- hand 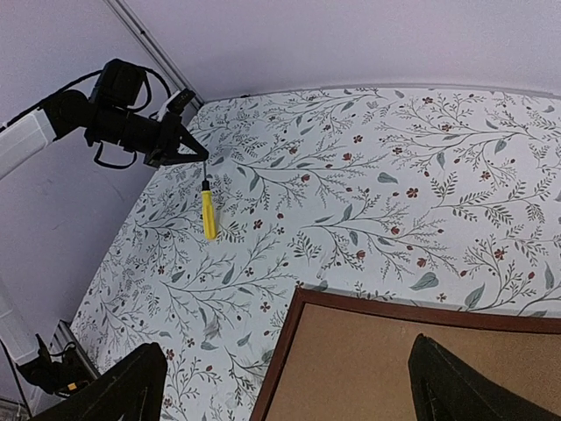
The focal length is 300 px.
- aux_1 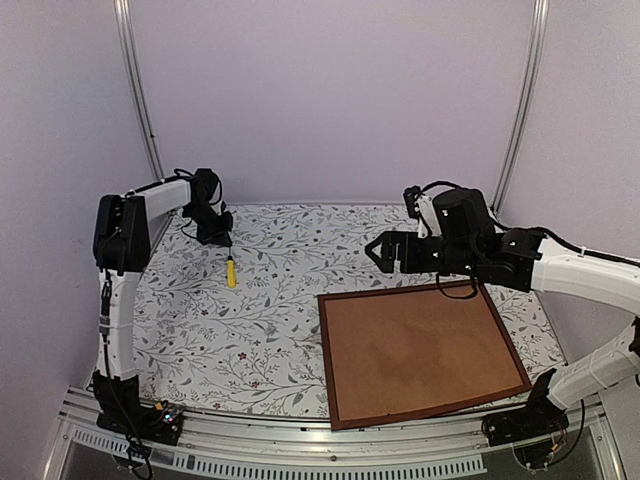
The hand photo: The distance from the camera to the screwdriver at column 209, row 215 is 495 mm.
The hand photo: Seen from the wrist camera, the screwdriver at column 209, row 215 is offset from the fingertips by 122 mm to the left.
